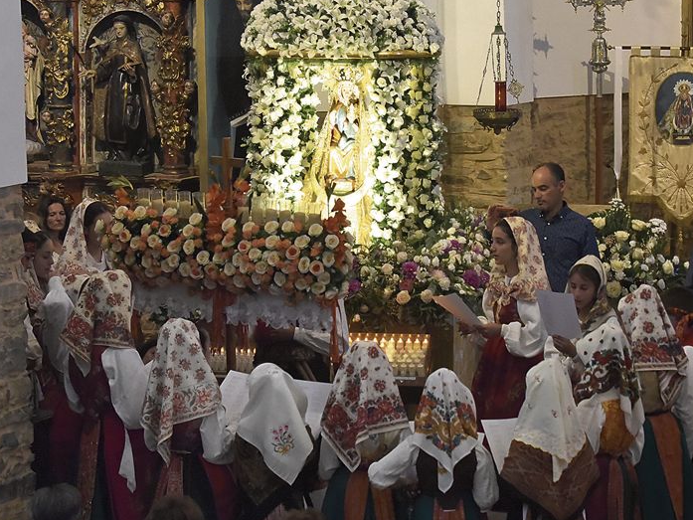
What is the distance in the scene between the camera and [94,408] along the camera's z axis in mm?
7756

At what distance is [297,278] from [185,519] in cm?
322

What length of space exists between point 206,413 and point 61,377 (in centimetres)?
130

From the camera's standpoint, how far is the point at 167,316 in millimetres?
9310

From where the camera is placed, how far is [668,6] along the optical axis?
620 inches

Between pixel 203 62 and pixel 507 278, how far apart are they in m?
5.51

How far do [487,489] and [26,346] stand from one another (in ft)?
8.77

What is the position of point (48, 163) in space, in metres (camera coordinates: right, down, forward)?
(-2.66, -0.86, 14.19)

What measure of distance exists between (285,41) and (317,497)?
4945 millimetres

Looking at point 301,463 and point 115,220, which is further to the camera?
point 115,220

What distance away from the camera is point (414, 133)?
1168 cm

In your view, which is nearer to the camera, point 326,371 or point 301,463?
point 301,463

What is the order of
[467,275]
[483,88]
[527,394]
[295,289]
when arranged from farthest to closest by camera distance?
1. [483,88]
2. [467,275]
3. [295,289]
4. [527,394]

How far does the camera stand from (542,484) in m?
6.67

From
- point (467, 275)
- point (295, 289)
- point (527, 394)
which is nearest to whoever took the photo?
point (527, 394)

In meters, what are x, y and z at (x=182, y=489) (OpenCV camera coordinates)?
(-0.75, 1.05, 7.29)

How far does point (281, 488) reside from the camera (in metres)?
7.11

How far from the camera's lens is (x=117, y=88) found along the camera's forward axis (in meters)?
13.8

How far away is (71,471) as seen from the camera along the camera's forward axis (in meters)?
8.09

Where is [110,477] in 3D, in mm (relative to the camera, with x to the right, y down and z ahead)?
(-1136, 1050, 7689)

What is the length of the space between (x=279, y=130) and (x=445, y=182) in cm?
296

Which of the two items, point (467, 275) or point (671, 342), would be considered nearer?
point (671, 342)

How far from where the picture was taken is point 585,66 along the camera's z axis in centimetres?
1554
